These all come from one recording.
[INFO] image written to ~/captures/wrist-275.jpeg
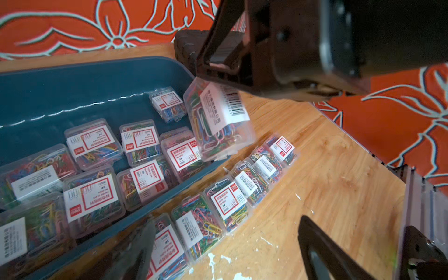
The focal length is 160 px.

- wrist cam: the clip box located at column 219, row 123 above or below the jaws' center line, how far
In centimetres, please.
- Just 3.1 cm up.
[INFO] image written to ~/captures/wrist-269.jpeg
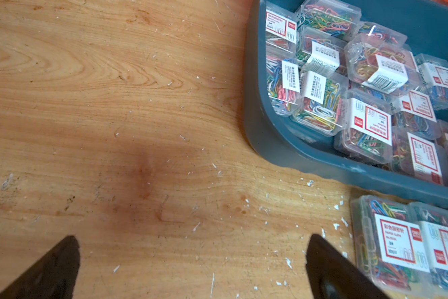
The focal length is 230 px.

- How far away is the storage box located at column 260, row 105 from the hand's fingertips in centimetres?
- approx 11.0 cm
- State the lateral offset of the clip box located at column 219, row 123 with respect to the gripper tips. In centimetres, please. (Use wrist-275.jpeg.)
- Probably 0.7 cm left.
